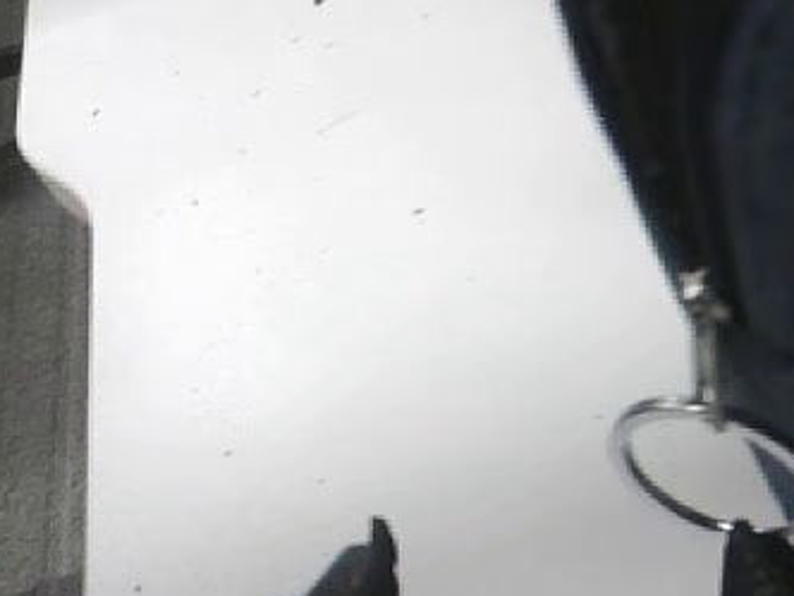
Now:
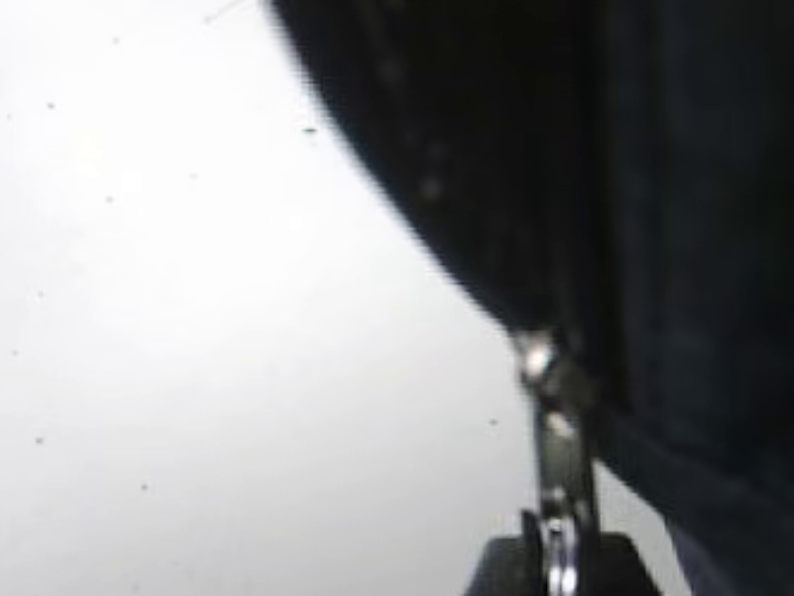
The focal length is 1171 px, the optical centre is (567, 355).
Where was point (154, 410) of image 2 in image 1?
[318, 426]
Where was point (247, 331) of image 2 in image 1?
[386, 362]
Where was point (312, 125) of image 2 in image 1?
[420, 205]
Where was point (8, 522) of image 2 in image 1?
[210, 516]
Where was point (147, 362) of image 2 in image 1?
[307, 391]
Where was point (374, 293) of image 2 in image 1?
[486, 328]
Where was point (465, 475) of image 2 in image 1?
[576, 455]
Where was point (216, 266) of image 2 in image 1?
[354, 316]
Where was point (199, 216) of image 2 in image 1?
[334, 279]
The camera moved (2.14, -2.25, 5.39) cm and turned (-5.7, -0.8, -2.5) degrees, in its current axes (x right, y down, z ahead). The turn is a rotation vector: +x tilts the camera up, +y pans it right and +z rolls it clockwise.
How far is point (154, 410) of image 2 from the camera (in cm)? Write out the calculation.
Match in image 1: (318, 426)
Lens distortion: small
Corrected for the turn = (318, 426) rotated by (5.7, 0.8, 2.5) degrees = (335, 299)
Shift in x = 335 - 154 = 181 px
Pixels from centre = 335 - 567 = -232 px
Depth = (focal length * move right - pixels from centre * move ahead) / shift = (1171 * 2.14 - (-232) * 5.39) / 181 = (2505.94 - (-1250.48)) / 181 = 3756.42 / 181 = 20.8 cm
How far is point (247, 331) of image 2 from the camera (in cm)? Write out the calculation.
Match in image 1: (386, 362)
Lens distortion: small
Corrected for the turn = (386, 362) rotated by (5.7, 0.8, 2.5) degrees = (404, 238)
Shift in x = 404 - 247 = 157 px
Pixels from centre = 404 - 567 = -163 px
Depth = (focal length * move right - pixels from centre * move ahead) / shift = (1171 * 2.14 - (-163) * 5.39) / 157 = (2505.94 - (-878.57)) / 157 = 3384.51 / 157 = 21.6 cm
